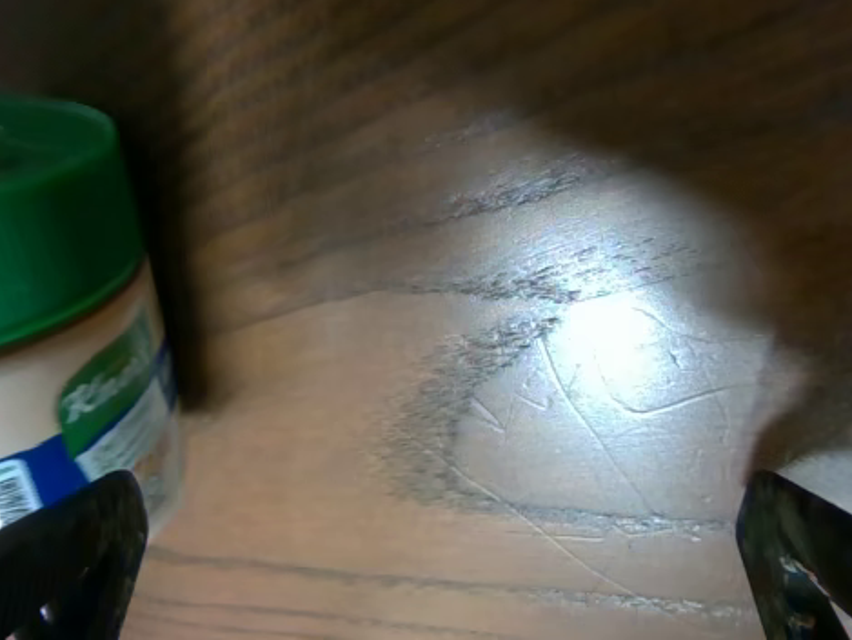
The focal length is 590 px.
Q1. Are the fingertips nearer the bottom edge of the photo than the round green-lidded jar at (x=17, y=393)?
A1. yes

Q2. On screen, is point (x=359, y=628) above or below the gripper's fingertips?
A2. below

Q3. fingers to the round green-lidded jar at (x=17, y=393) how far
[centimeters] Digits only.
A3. 6.6

